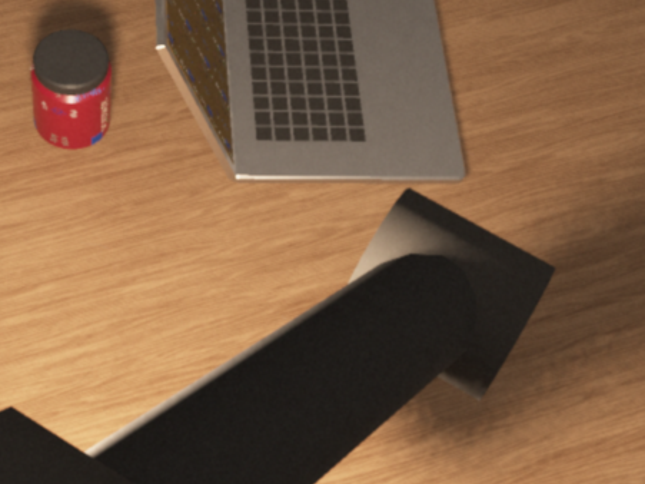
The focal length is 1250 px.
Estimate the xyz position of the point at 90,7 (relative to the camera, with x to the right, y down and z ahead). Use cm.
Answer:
(-24.6, -24.9, 131.1)

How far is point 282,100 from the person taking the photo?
50.05 inches

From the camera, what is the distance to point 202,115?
1122mm

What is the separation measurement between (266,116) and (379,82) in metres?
0.13

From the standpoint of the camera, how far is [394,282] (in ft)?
2.07

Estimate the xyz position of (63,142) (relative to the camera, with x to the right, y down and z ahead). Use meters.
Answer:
(-0.252, -0.097, 1.200)

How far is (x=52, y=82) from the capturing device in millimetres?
1130

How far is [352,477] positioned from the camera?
109.3cm

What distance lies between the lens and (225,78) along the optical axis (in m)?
1.25

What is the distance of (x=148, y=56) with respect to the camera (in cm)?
129.0

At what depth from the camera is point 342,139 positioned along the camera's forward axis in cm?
125.8

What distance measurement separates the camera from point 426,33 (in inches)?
53.07

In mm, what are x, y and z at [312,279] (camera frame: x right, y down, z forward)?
(-10, 36, 1186)
